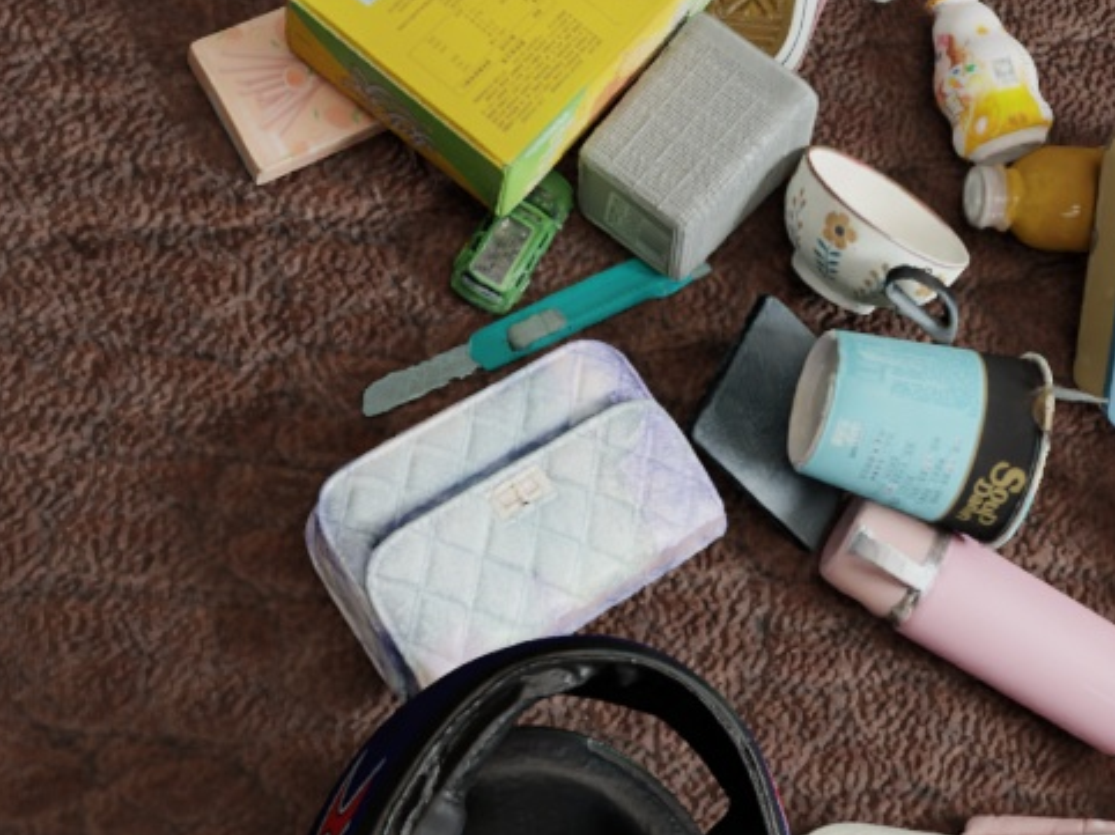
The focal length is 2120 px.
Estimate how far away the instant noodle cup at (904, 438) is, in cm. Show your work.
Edge pixels: (791, 406), (1047, 458)
Actual size ≈ 14.1 cm
Apparent size = √((1047 − 791)² + (458 − 406)²) = 261 px
Distance = focal length × actual size / apparent size = 2120 × 14.1 / 261 = 114.5 cm
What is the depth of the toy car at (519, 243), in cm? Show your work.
Edge pixels: (554, 170), (473, 307)
Actual size ≈ 8.9 cm
Apparent size = √((554 − 473)² + (307 − 170)²) = 159 px
Distance = focal length × actual size / apparent size = 2120 × 8.9 / 159 = 118.7 cm
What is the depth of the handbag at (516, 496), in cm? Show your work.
Edge pixels: (341, 615), (681, 429)
Actual size ≈ 20.2 cm
Apparent size = √((681 − 341)² + (615 − 429)²) = 388 px
Distance = focal length × actual size / apparent size = 2120 × 20.2 / 388 = 110.4 cm
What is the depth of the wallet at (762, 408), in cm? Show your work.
Edge pixels: (715, 377), (846, 503)
Actual size ≈ 10.1 cm
Apparent size = √((846 − 715)² + (503 − 377)²) = 182 px
Distance = focal length × actual size / apparent size = 2120 × 10.1 / 182 = 117.6 cm
